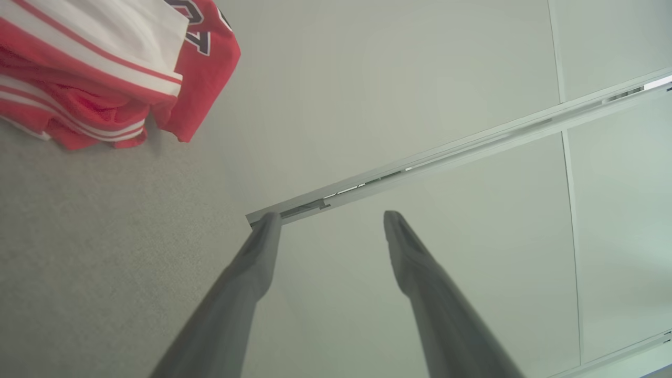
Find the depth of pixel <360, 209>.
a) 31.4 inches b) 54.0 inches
a) 31.4 inches

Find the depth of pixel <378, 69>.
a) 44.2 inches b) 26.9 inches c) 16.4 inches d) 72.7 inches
b) 26.9 inches

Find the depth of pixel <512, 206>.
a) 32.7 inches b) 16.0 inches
a) 32.7 inches

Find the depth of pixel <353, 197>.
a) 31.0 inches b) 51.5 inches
a) 31.0 inches

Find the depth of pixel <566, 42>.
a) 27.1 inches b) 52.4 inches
a) 27.1 inches

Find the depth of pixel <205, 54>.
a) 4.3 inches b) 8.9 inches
b) 8.9 inches

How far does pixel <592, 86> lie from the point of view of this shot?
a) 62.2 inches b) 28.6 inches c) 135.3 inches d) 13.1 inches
b) 28.6 inches

